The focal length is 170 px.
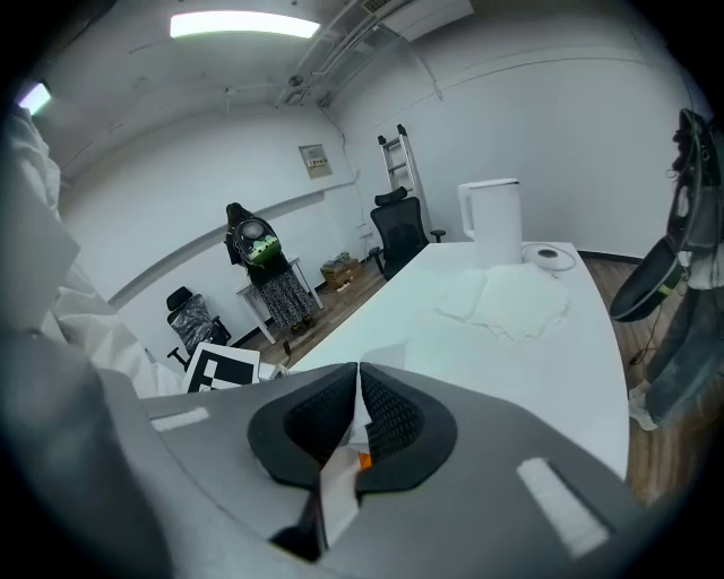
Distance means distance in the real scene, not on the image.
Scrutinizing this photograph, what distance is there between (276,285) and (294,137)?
213.5 centimetres

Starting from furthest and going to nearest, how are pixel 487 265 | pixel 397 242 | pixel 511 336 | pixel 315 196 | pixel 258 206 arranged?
pixel 315 196
pixel 258 206
pixel 397 242
pixel 487 265
pixel 511 336

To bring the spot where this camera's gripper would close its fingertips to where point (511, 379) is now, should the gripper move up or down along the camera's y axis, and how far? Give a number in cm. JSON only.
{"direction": "down", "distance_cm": 8.7}

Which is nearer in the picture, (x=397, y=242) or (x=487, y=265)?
(x=487, y=265)

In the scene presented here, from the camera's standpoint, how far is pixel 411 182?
1980mm

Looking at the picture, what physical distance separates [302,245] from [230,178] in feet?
4.26

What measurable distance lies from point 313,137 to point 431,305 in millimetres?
2941

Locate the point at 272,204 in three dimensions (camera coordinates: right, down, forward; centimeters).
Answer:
(-116.9, -103.6, 193.1)

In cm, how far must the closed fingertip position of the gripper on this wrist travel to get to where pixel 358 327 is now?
33.4

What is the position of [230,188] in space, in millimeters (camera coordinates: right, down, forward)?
(-1580, -1147, 1571)

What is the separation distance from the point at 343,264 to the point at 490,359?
2.44 metres

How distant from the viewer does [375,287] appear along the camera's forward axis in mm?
2200

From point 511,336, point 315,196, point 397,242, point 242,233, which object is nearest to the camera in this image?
point 511,336

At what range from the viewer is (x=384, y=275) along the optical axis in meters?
1.48

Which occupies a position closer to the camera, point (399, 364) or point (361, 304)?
point (399, 364)

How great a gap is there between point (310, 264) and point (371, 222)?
1271 mm

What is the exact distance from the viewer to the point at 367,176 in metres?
2.44

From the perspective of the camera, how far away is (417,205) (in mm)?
1517

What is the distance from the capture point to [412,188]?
199.5 centimetres

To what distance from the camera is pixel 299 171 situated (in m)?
2.05

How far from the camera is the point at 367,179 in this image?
8.071 feet

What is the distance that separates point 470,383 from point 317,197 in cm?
270.0

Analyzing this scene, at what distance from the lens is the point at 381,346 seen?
0.35 m

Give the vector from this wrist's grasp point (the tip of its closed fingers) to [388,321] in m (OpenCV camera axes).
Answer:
(0.070, 0.039, 0.306)

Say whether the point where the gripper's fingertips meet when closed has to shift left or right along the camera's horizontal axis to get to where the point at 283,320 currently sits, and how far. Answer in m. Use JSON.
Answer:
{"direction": "left", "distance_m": 0.803}

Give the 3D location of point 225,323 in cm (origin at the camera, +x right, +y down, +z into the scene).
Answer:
(-178.3, 51.3, 184.3)
